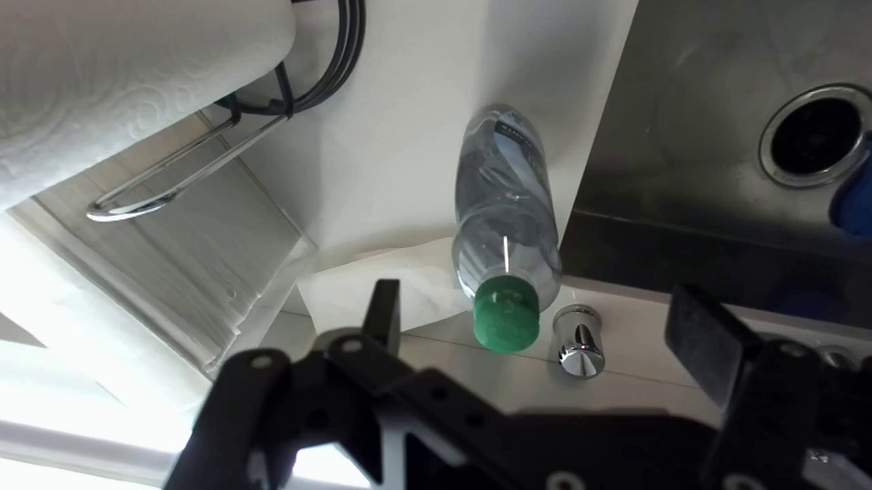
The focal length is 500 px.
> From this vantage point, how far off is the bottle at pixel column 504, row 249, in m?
Its depth is about 0.24 m.
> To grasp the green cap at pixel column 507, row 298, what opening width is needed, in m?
I'd put it at 0.03 m.
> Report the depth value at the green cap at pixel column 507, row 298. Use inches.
Close to 8 in.
